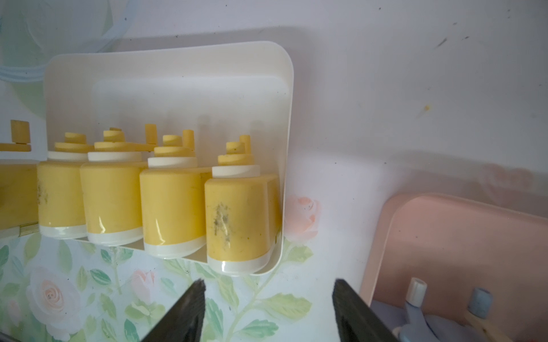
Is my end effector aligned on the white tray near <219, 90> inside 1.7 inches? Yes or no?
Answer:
no
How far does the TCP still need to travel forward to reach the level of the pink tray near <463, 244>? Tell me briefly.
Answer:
Roughly 2.6 inches ahead of the tips.
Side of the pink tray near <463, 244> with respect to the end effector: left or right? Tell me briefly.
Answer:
Right, as far as I can tell.
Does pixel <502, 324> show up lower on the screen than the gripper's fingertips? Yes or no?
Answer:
Yes.
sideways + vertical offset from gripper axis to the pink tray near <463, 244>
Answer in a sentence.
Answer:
You'd move 6.7 inches right and 1.4 inches down.
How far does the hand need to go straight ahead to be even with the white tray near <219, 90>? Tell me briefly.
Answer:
About 6.3 inches.
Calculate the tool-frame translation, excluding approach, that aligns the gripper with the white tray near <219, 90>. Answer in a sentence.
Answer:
Shift 2.2 inches left and 2.9 inches up.
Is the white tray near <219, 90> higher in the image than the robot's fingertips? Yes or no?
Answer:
Yes.
